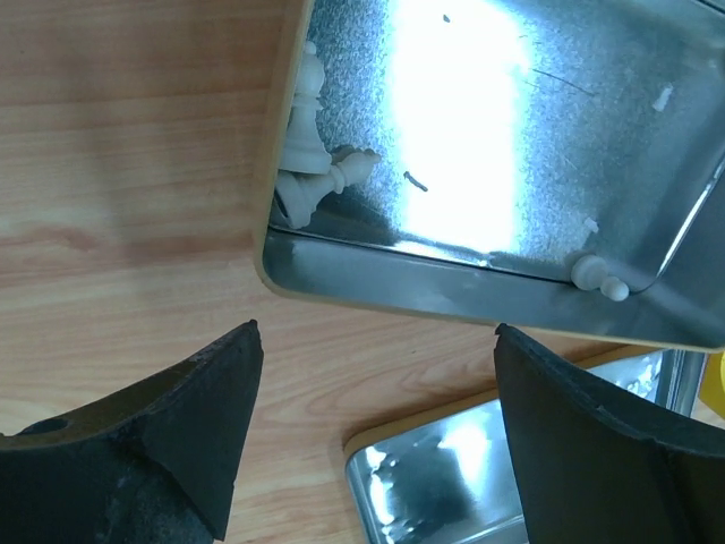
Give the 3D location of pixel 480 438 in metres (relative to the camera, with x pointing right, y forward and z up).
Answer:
(0.059, 0.240, -0.083)

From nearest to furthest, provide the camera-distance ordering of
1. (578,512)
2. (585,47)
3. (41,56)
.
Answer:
(578,512) < (41,56) < (585,47)

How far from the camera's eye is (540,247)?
0.202 meters

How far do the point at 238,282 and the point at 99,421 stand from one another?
0.106 metres

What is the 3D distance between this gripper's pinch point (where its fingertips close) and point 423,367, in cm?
7.9

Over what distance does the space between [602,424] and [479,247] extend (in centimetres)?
12.3

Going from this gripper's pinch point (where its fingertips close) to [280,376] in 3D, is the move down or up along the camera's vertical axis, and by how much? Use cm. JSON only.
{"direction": "down", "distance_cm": 2.5}

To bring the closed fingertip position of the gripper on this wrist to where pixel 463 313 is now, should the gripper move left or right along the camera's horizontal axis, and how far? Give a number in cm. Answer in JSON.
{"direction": "right", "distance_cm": 3.0}

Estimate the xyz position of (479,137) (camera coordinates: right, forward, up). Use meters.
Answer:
(0.042, 0.175, 0.048)

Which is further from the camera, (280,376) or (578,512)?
(280,376)

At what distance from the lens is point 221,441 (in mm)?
112

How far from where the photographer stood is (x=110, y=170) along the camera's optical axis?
0.155m

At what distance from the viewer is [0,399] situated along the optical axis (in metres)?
0.182

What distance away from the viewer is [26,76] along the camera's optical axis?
139 mm

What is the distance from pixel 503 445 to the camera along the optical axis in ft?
0.820

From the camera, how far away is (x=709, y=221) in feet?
0.674

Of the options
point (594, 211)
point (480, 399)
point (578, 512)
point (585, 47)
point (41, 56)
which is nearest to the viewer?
point (578, 512)

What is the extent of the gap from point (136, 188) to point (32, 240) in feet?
0.122

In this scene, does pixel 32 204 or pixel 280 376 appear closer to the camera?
pixel 32 204

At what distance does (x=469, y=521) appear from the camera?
0.279 metres

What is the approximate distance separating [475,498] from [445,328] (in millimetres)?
117

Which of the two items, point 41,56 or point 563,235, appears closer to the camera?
point 41,56

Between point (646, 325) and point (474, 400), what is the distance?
0.272ft

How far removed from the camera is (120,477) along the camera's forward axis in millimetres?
69

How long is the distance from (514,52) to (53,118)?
0.477 ft

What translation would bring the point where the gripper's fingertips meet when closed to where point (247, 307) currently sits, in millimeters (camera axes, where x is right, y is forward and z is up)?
(-48, 38, 5)

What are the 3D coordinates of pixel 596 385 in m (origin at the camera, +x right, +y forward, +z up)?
(0.047, 0.096, -0.023)
